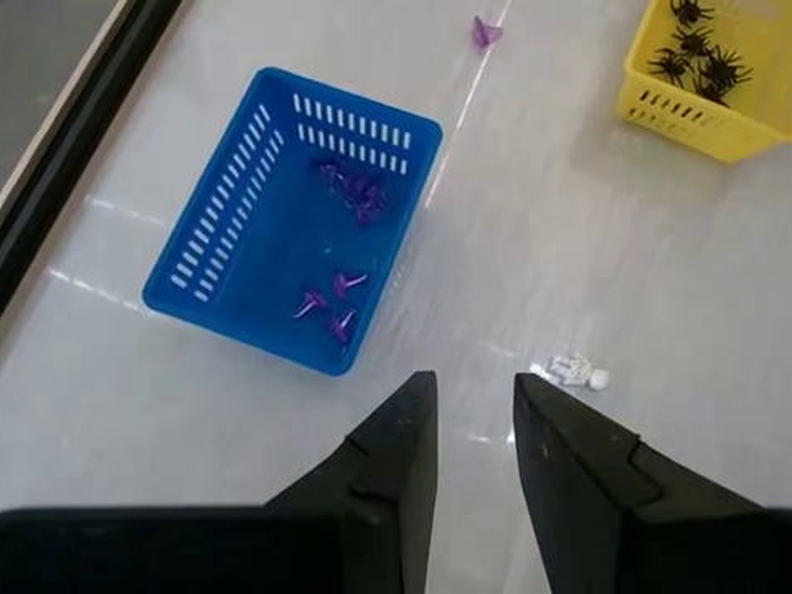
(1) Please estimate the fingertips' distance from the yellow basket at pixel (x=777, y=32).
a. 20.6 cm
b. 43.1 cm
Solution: b
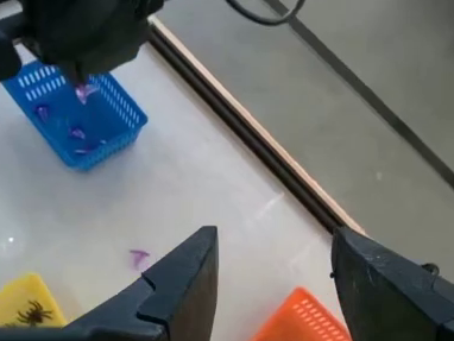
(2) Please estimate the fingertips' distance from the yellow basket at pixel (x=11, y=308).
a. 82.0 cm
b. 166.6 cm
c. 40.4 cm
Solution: c
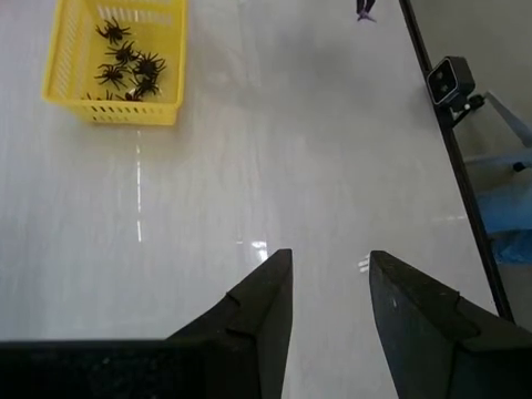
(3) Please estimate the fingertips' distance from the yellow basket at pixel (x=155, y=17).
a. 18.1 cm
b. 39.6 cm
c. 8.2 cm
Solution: b
